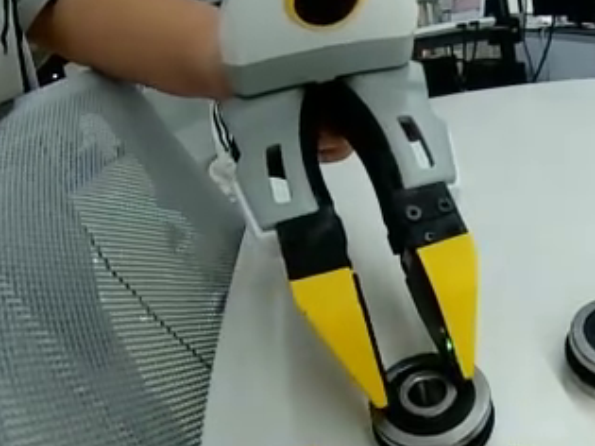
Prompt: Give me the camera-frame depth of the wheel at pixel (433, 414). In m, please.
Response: Maybe 0.112 m.

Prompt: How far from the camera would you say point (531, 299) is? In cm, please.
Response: Its depth is about 16.3 cm.

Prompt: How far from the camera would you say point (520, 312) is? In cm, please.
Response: Depth: 15.9 cm.

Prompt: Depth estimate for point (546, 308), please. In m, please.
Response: Maybe 0.154 m.

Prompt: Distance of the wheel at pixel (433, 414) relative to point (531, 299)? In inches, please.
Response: My estimate is 3.5 in.

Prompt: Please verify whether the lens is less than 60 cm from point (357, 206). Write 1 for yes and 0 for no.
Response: 1

